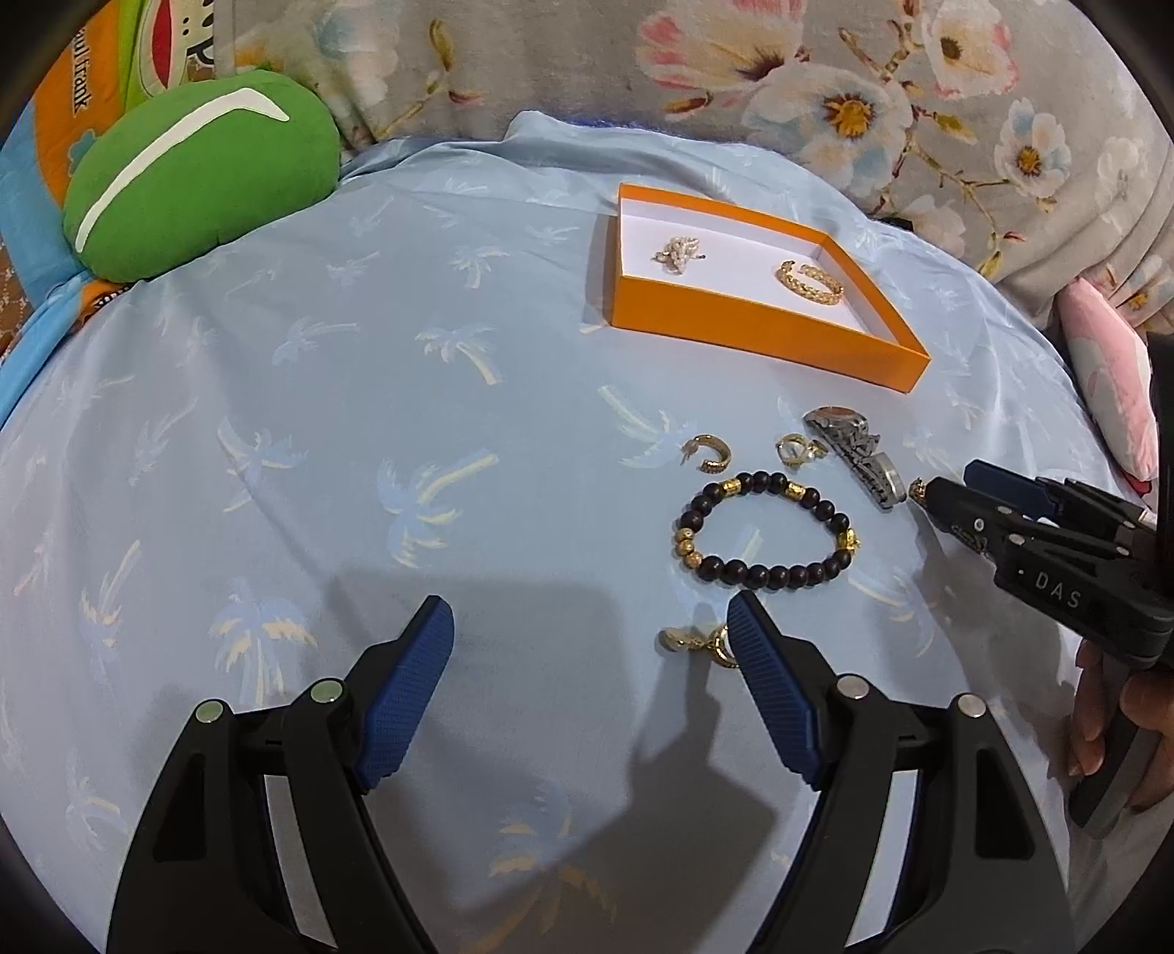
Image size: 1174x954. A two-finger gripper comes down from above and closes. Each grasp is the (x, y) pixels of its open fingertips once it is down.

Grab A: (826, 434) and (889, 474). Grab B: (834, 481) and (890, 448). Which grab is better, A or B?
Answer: B

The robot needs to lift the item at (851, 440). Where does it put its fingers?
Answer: [[836, 476], [889, 451]]

